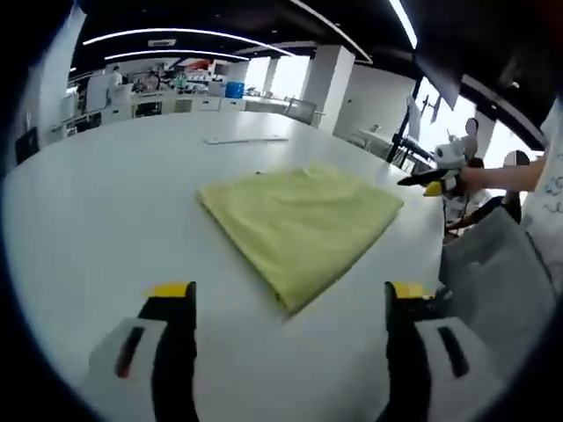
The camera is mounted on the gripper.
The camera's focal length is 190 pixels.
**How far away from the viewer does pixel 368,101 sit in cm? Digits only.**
423.3

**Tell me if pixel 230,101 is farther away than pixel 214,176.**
Yes.

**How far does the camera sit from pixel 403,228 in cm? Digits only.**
31.7

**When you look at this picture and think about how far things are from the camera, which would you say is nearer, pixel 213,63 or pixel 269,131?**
pixel 269,131

